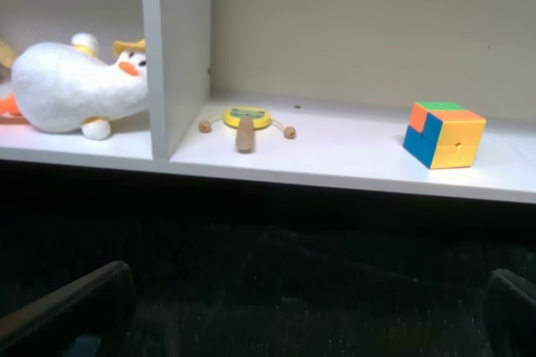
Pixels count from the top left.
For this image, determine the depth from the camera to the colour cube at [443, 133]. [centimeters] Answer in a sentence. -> In this image, the depth of the colour cube at [443, 133] is roughly 35.0 cm.
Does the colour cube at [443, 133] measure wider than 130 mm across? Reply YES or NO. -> NO
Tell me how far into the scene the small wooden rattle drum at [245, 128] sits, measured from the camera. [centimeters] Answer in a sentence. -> The camera is separated from the small wooden rattle drum at [245, 128] by 38.5 cm.
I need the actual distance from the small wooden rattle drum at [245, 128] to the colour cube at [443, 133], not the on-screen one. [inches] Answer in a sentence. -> The direct distance between the small wooden rattle drum at [245, 128] and the colour cube at [443, 133] works out to 7.8 in.
